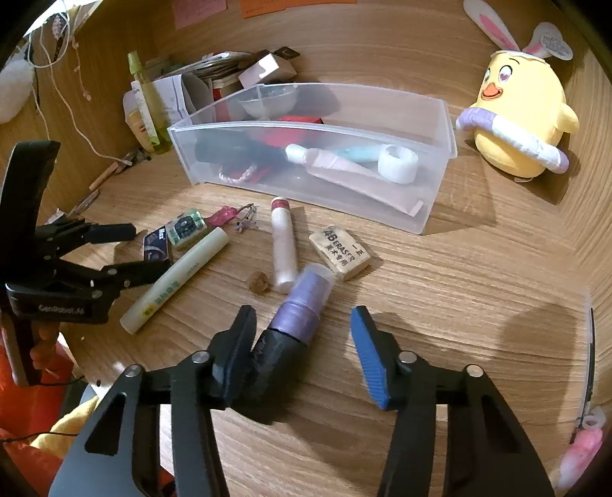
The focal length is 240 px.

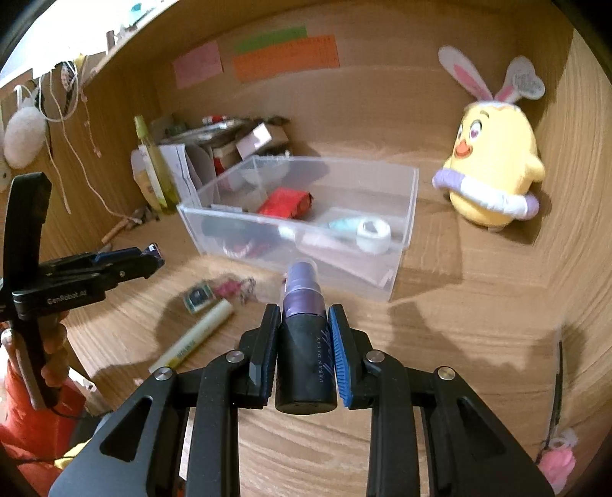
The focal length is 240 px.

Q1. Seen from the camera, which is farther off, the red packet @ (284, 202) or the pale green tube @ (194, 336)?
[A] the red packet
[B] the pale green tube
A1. A

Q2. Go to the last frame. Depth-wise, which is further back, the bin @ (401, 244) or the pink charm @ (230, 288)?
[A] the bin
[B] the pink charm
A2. B

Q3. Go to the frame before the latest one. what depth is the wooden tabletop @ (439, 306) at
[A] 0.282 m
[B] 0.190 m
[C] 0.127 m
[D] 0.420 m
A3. C

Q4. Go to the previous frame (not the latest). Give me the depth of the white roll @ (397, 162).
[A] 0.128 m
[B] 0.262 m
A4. A

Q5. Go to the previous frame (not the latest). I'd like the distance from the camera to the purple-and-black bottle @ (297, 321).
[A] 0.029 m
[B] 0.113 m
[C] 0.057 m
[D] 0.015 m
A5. B

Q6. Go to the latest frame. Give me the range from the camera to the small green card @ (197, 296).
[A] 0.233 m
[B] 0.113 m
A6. A

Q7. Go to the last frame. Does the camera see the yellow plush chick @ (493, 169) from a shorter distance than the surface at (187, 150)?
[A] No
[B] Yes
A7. B

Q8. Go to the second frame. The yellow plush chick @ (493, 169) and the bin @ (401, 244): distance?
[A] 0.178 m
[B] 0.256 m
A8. A

